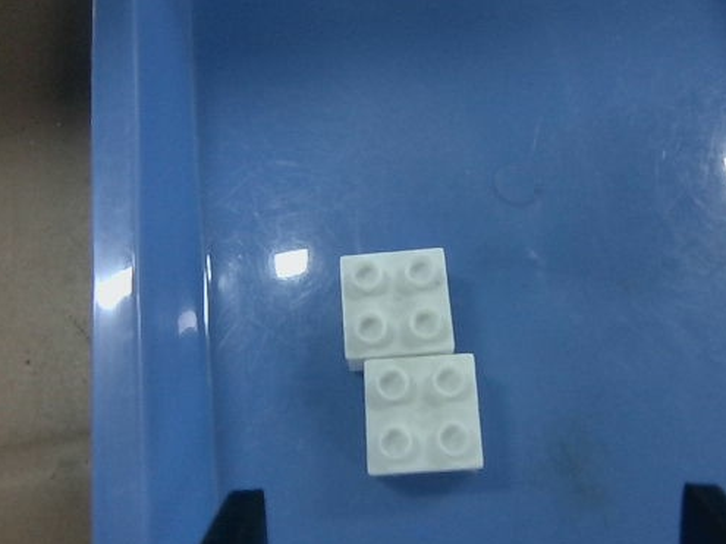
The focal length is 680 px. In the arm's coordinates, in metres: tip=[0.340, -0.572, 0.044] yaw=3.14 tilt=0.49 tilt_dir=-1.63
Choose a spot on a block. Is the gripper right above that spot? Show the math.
Block: at (421, 399)
Spot straight below the gripper: (457, 513)
Offset right in the picture ≈ -0.011 m
Offset up in the picture ≈ 0.030 m
Picture right, in the arm's axes = (cos(yaw), sin(yaw)) = (cos(3.14), sin(3.14)) = (-1.000, 0.002)
Picture up, in the arm's axes = (-sin(yaw), cos(yaw)) = (-0.002, -1.000)
Move = offset right * picture right + offset up * picture up = -0.011 * (-1.000, 0.002) + 0.030 * (-0.002, -1.000) = (0.011, -0.030) m
Target = tip + move = (0.340, -0.572) + (0.011, -0.030) = (0.351, -0.602) m
Length of the move = sqrt(0.011^2 + (-0.030)^2) = 0.032 m
Lined up (within 0.02 m)? 0.032 >= 0.02, so no
